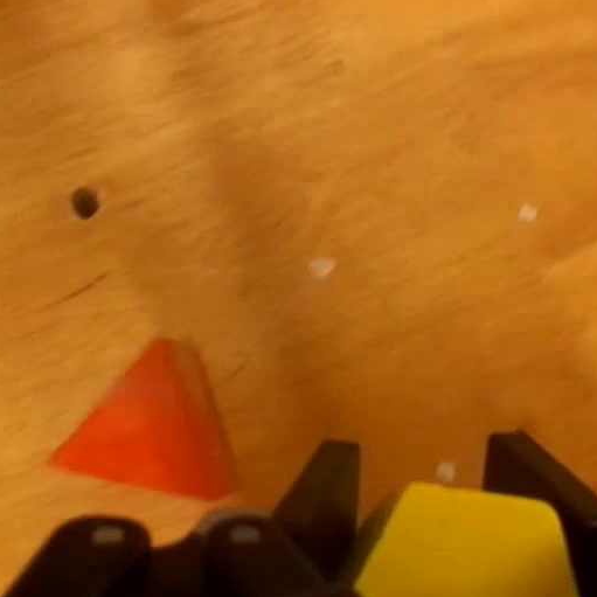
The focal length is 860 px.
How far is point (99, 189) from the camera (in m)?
0.268
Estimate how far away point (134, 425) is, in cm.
22.6
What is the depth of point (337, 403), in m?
0.263
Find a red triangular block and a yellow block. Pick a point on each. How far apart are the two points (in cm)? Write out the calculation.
Red triangular block: pixel (147, 443), depth ≈ 22.6 cm
Yellow block: pixel (464, 581), depth ≈ 13.1 cm
Difference in the image plane ≈ 6.5 cm
Depth difference = 22.6 − 13.1 = 9.5 cm
Distance = √(difference in the image plane² + depth difference²) = √(6.5² + 9.5²) = 11.5 cm
